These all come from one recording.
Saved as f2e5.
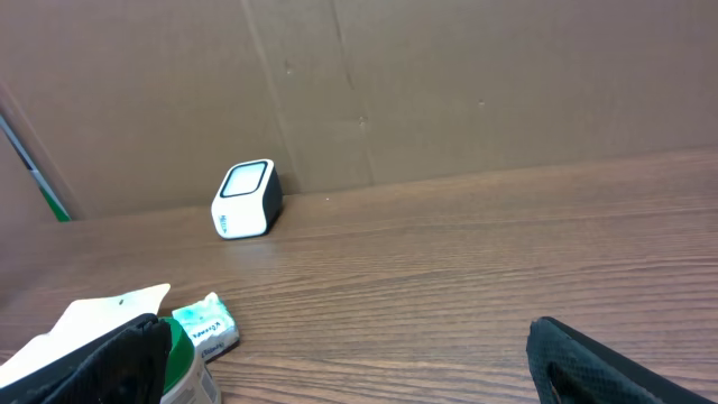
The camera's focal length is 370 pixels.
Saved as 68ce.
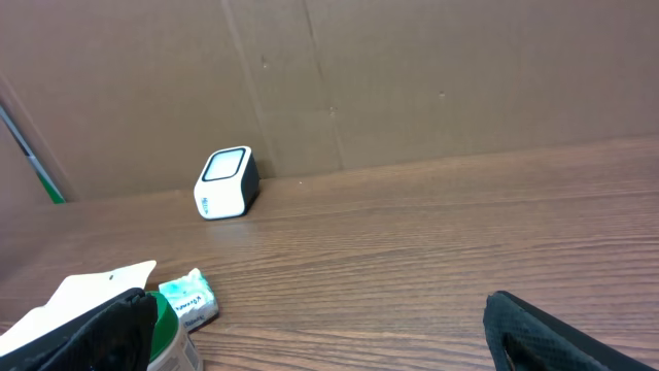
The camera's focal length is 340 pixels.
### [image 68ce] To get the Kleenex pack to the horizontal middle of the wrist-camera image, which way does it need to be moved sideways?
right

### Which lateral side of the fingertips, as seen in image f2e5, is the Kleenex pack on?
left

